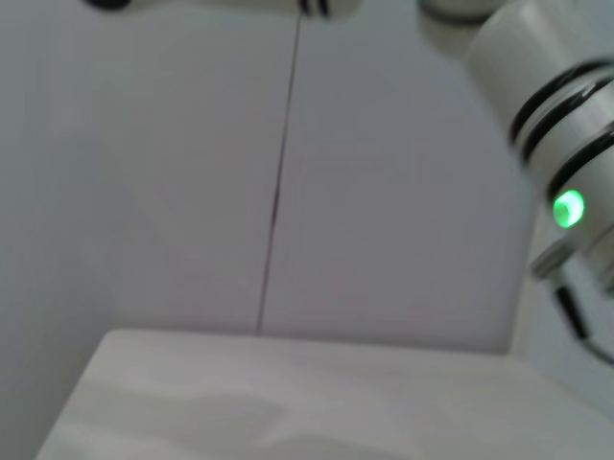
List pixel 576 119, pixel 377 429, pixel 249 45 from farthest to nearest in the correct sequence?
pixel 249 45 > pixel 377 429 > pixel 576 119

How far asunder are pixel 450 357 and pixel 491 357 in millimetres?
76

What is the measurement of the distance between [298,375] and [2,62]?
1.726 feet

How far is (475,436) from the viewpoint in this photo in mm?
619

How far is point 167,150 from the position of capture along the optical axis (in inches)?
30.10

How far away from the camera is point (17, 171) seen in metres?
0.743

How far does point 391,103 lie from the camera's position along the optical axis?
2.622 feet

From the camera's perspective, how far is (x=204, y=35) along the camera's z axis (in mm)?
742

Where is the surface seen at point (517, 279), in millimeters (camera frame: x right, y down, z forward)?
(311, 73, 892)

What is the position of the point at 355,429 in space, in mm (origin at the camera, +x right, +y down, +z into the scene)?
(42, 199, 586)

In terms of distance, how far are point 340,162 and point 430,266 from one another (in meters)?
0.209

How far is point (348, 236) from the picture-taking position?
2.716ft

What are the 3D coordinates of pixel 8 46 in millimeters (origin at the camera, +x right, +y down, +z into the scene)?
(-372, -227, 714)

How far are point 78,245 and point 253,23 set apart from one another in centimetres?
36.9

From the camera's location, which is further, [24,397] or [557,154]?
[24,397]

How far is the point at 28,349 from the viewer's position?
78.4 centimetres

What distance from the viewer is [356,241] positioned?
0.832 m

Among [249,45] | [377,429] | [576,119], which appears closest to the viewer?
[576,119]

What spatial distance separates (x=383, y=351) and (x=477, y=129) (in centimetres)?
34.6

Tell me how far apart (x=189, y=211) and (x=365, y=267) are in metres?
0.261

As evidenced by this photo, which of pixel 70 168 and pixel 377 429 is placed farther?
pixel 70 168

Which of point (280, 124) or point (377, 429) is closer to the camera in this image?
point (377, 429)

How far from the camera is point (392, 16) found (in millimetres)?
772
